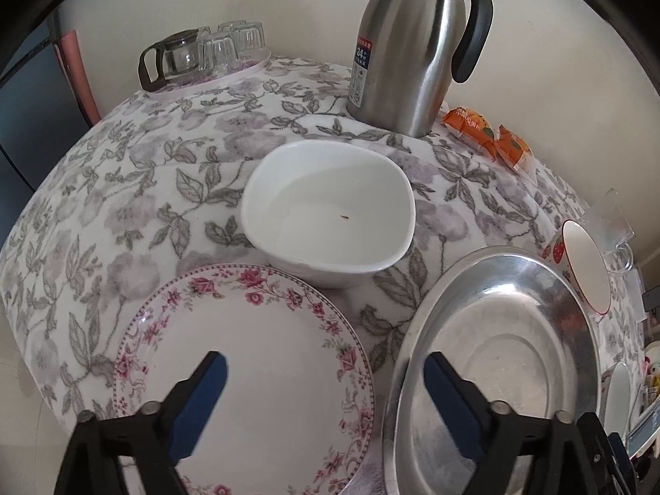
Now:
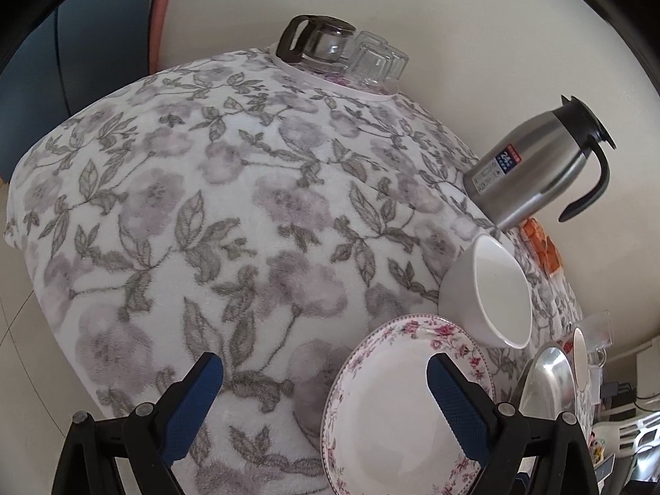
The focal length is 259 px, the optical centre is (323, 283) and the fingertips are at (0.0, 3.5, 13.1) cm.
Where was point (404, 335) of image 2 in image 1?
[202, 296]
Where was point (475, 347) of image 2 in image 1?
[305, 289]
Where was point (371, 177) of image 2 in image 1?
[198, 154]
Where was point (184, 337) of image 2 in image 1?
[69, 339]
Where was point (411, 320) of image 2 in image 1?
[193, 277]
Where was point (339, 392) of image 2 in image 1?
[139, 364]
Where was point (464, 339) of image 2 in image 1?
[284, 282]
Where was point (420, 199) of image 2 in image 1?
[254, 147]
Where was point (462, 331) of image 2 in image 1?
[273, 272]
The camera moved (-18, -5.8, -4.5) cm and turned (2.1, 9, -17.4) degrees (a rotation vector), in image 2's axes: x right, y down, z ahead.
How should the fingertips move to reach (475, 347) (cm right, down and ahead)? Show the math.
Match in image 1: (305, 289)
Lens distortion: too large to triangulate
Estimated depth: about 20.7 cm
Right of the camera: about 14.2 cm
Down from the camera: about 6.0 cm
From the fingertips = (right, down, depth) - fingertips = (14.2, 6.0, 20.7) - (0.0, 3.5, 13.1) = (14.2, 2.5, 7.6) cm
Between the fingers? no
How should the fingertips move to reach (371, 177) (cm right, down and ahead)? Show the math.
Match in image 1: (198, 154)
Lens distortion: too large to triangulate
Estimated depth: about 26.5 cm
Right of the camera: about 5.3 cm
Down from the camera: about -11.7 cm
From the fingertips = (right, down, depth) - fingertips = (5.3, -11.7, 26.5) - (0.0, 3.5, 13.1) = (5.3, -15.2, 13.4) cm
Between the fingers? no
